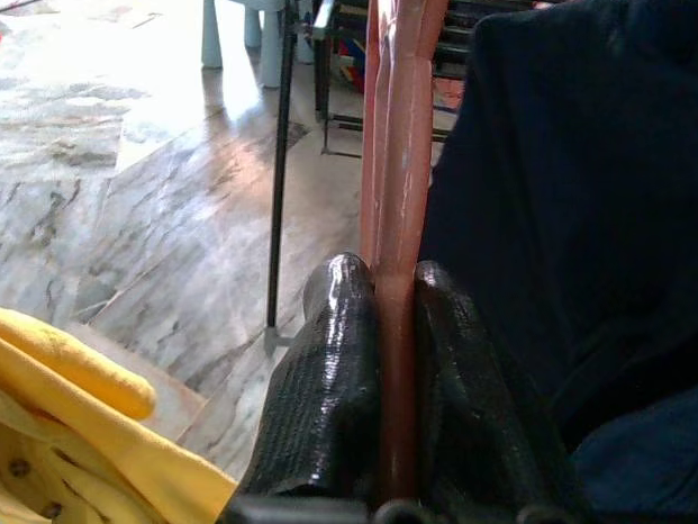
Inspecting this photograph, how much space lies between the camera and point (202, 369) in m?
0.831

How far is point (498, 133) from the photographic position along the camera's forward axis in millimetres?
255

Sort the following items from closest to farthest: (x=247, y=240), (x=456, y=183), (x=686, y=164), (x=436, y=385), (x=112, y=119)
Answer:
(x=436, y=385) → (x=686, y=164) → (x=456, y=183) → (x=247, y=240) → (x=112, y=119)

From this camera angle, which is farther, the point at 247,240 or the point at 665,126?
the point at 247,240

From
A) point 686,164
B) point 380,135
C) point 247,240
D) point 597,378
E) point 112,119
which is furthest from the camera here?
point 112,119

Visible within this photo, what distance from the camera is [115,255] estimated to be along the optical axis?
3.209 feet

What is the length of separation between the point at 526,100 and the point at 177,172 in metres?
1.093

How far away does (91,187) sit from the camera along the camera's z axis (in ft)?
3.635

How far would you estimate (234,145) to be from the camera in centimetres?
126.9

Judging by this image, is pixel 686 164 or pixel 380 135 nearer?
pixel 380 135

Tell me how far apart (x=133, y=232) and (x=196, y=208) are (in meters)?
0.151

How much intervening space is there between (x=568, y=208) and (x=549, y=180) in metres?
0.017

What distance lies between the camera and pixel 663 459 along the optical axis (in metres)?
0.196

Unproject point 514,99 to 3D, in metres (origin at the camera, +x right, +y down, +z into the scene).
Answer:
(0.087, -0.086, 0.239)

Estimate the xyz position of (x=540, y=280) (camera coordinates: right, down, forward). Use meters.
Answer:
(0.109, 0.011, 0.261)

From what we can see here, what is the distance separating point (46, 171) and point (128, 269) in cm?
41.6

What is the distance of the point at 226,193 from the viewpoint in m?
1.136

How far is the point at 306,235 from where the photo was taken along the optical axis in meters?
1.066

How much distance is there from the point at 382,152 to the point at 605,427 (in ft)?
0.658

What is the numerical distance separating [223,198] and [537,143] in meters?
0.987

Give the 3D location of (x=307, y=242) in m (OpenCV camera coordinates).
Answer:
(-0.096, -0.046, 1.051)

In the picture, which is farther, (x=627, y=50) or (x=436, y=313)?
(x=627, y=50)

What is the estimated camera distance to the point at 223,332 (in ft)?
2.896
